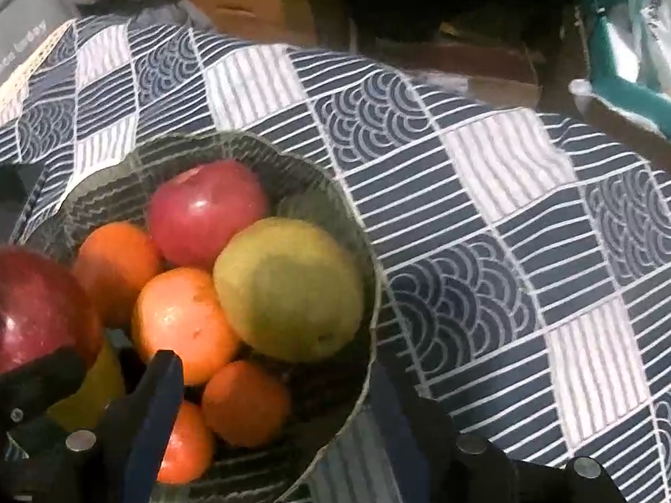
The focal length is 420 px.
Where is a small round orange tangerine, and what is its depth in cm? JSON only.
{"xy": [177, 309], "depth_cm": 20.3}
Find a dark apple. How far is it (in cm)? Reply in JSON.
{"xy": [196, 212], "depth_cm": 22.2}
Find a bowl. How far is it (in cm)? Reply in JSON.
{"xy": [244, 483], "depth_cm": 20.8}
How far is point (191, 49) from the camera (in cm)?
34.2
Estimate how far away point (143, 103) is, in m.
0.35
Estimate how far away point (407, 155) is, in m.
0.26
